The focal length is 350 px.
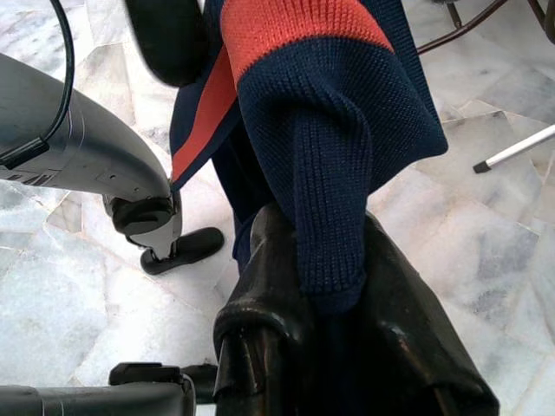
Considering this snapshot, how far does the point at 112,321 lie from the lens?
0.742 metres

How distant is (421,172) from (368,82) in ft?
2.978

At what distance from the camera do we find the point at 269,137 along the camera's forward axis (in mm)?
68

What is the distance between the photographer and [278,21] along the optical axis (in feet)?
0.240

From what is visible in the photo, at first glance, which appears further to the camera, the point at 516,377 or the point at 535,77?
the point at 535,77

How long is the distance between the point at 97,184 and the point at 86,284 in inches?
21.02

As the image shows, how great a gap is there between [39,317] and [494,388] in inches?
37.82

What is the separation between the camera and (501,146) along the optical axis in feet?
3.058

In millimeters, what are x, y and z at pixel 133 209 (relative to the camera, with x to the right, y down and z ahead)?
(-174, 7, 420)

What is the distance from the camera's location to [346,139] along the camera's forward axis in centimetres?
6.2

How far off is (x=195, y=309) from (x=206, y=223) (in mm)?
205

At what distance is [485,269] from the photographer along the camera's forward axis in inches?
31.52

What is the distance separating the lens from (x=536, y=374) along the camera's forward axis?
28.16 inches

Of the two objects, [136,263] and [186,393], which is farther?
[136,263]

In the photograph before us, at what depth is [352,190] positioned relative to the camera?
6.2 cm

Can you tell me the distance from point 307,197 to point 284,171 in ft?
0.039

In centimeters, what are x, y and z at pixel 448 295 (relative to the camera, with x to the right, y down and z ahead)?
(38.0, 20.6, 77.8)

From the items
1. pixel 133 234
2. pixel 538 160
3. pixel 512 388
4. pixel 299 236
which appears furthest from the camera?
pixel 538 160

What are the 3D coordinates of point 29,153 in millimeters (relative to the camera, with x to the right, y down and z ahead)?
(-184, -37, 257)

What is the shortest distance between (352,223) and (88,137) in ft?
0.977

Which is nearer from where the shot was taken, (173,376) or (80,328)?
(173,376)

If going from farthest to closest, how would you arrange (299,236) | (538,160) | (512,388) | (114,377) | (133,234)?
1. (538,160)
2. (512,388)
3. (133,234)
4. (114,377)
5. (299,236)

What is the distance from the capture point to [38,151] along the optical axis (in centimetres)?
26.0
